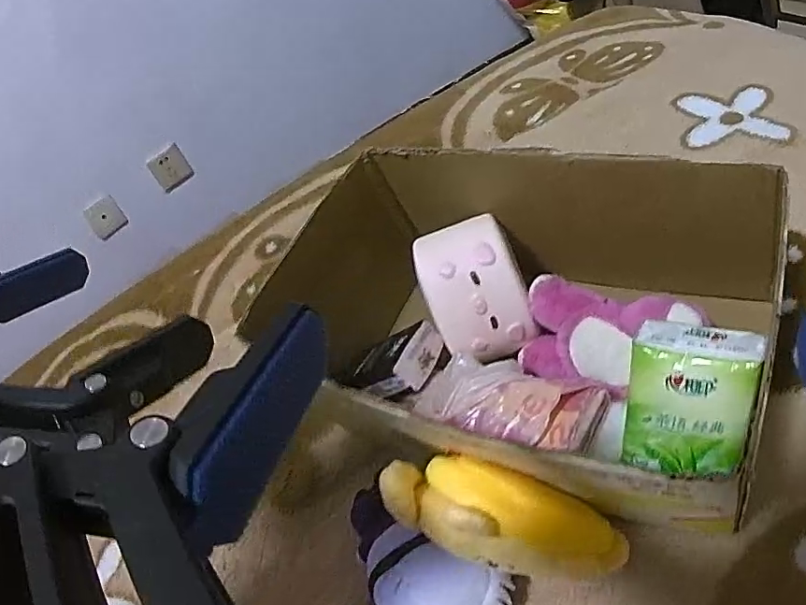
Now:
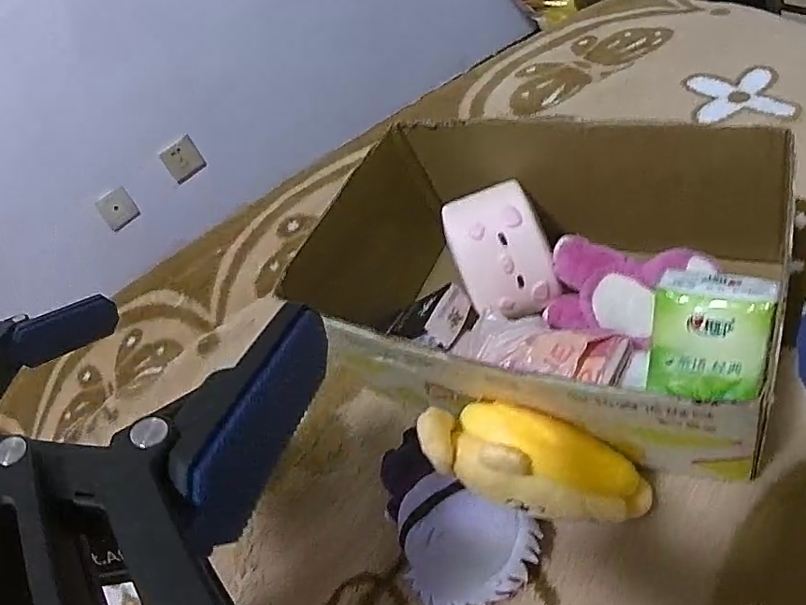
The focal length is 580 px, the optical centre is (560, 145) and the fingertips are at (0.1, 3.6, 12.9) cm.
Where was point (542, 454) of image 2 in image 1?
[510, 516]
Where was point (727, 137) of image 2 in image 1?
[715, 175]
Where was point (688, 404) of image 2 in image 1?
[662, 477]
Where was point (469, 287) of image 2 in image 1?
[441, 327]
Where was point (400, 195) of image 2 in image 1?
[373, 220]
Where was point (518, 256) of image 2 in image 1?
[491, 296]
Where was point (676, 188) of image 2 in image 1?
[660, 224]
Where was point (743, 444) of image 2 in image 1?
[723, 509]
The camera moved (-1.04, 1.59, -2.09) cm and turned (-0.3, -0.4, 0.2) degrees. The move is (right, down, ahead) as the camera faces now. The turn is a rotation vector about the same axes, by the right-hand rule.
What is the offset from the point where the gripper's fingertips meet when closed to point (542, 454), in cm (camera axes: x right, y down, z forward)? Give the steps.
Same point in image 1: (510, 516)
Lens distortion: too large to triangulate
Depth by eye ≈ 21.0 cm
Right of the camera ≈ -0.7 cm
Down from the camera ≈ 12.5 cm
Offset = (right, down, depth) - fingertips = (-0.7, 12.5, 21.0) - (0.1, 3.6, 12.9) = (-0.8, 8.9, 8.1) cm
Is that point where the fingertips would close? no
